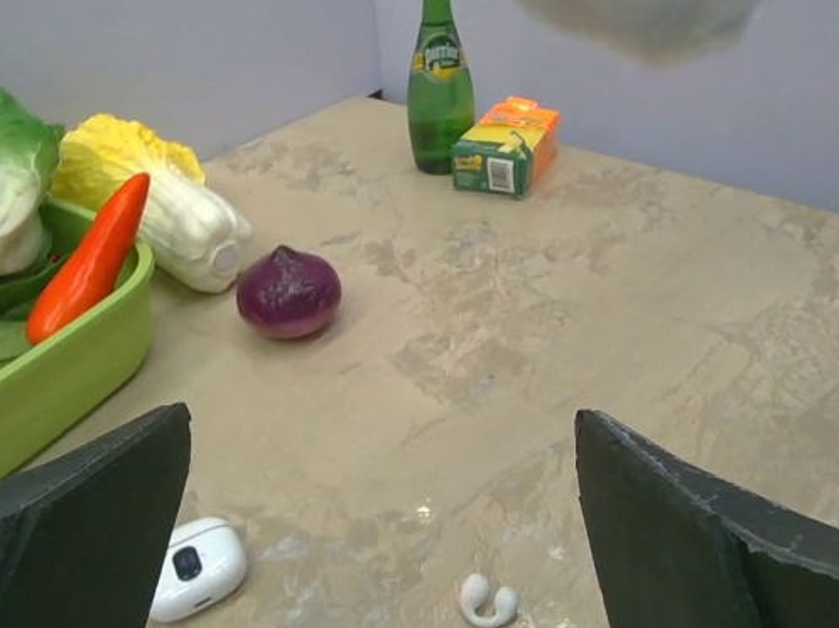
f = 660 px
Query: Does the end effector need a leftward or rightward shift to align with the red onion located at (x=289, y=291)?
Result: Left.
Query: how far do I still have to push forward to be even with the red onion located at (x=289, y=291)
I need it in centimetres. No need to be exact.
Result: Roughly 24 cm.
